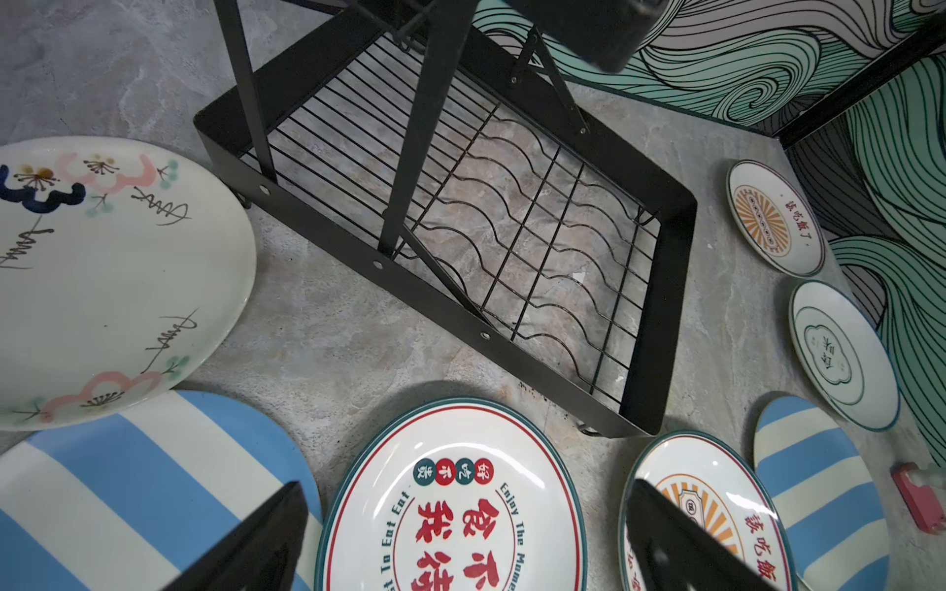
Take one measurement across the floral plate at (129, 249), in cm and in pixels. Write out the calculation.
Actual span: about 19.0 cm
Opposite edges: (127, 140), (127, 405)
Apparent span = 405 - 140 = 265 px
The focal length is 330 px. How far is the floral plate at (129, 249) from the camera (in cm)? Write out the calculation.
Distance = focal length * actual span / apparent span = 330 * 19.0 / 265 = 23.7 cm
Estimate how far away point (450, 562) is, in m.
0.246
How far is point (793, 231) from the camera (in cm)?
54.9
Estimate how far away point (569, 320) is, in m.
0.349
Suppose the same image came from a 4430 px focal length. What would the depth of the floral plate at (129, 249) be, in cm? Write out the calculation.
Distance = focal length * actual span / apparent span = 4430 * 19.0 / 265 = 317.6 cm
